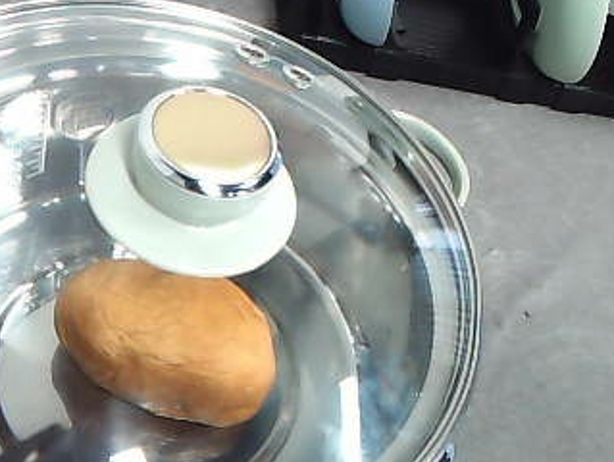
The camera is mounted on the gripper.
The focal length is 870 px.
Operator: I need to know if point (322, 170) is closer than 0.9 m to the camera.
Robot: yep
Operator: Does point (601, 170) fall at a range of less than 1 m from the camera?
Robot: yep
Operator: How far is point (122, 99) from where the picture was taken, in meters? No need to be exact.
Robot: 0.39 m
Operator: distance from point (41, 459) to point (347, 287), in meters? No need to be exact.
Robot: 0.32 m
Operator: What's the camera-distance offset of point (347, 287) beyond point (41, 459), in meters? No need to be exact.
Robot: 0.32 m
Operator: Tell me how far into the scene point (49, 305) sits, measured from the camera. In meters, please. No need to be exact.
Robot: 0.42 m
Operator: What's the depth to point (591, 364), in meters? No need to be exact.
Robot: 0.53 m
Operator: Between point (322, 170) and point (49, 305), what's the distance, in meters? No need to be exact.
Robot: 0.14 m
